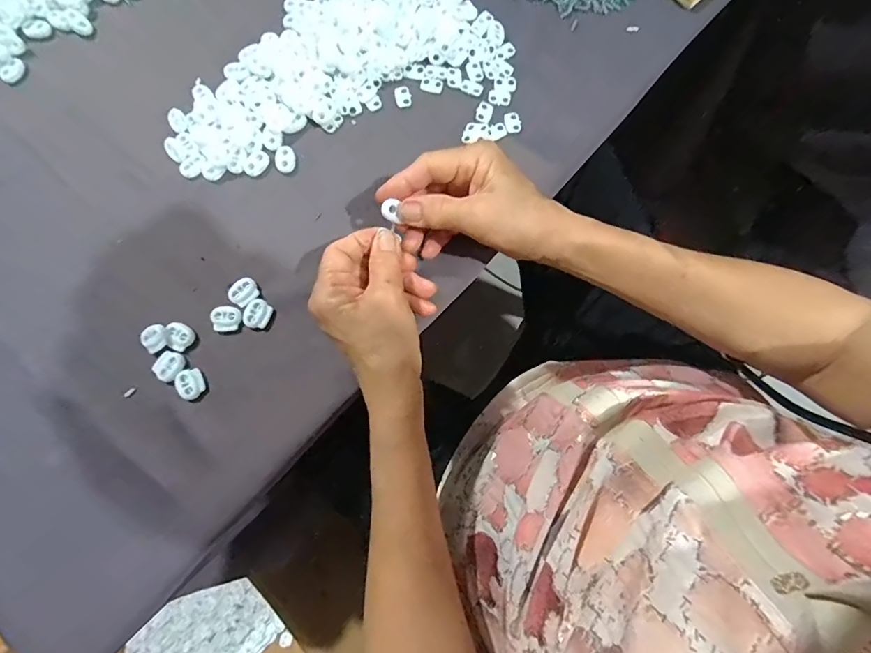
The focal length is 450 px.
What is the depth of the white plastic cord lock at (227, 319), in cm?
33.5
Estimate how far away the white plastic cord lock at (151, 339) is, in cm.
33.1
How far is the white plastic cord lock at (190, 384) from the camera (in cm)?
32.6
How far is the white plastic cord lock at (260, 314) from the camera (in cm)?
33.8
